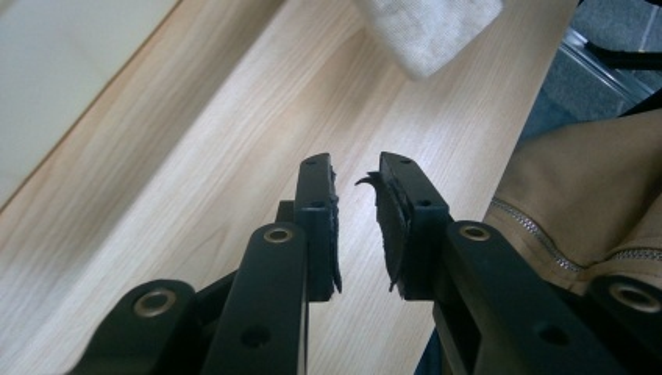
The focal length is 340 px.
(1) depth from camera for pixel [615, 249]
Measure in millimeters. Tell me briefly.
Solution: Close to 211 millimetres.
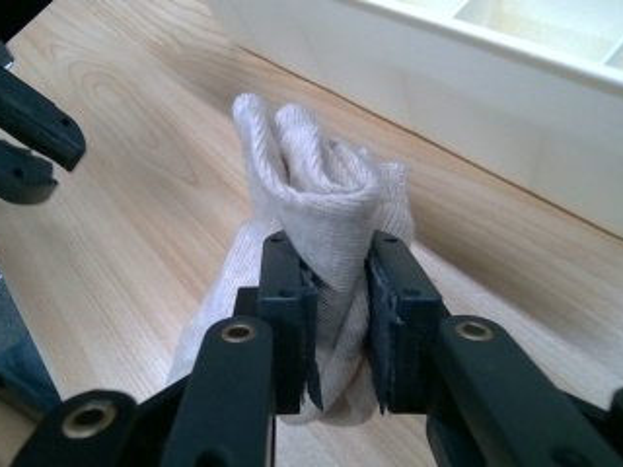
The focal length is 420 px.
(2) depth from camera for pixel [108, 218]
Measure in millimeters. Tell me briefly.
Solution: Close to 246 millimetres.
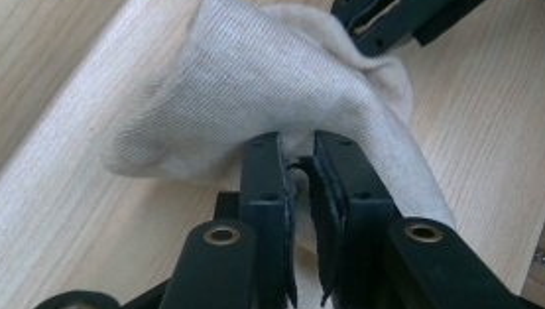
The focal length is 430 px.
(3) depth from camera for pixel [518, 170]
Measure in millimeters. Tell me briefly.
Solution: Close to 160 millimetres.
